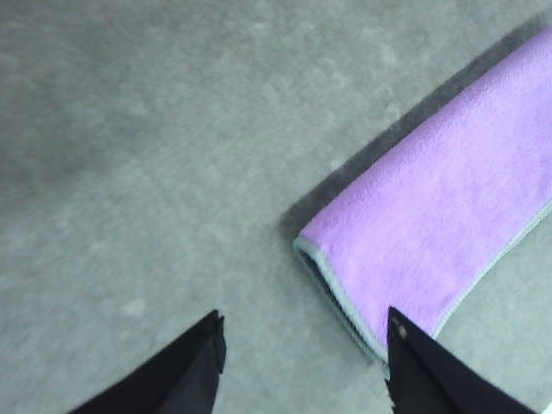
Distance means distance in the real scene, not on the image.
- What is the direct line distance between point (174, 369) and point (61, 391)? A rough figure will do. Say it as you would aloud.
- fifteen centimetres
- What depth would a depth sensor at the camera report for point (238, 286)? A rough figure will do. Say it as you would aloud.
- twenty-four centimetres
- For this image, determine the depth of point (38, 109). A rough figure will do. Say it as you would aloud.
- nineteen centimetres
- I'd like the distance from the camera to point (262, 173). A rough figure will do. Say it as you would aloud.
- twenty-three centimetres
